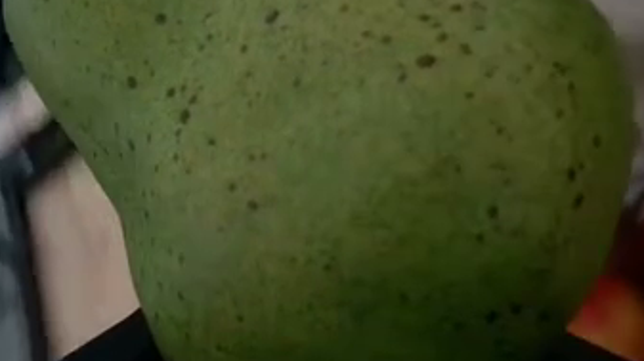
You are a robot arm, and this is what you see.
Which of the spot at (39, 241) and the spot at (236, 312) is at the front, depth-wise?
spot at (236, 312)
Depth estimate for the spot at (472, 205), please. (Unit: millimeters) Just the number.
70
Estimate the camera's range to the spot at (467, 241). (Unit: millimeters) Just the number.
70
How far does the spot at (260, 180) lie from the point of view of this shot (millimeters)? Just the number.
72
